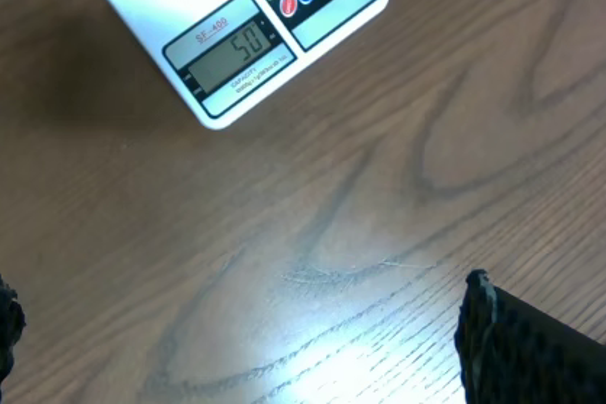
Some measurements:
What's the straight-line gap from fingertip to the scale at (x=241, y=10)? A rough figure will do.
The scale is 23 centimetres away.
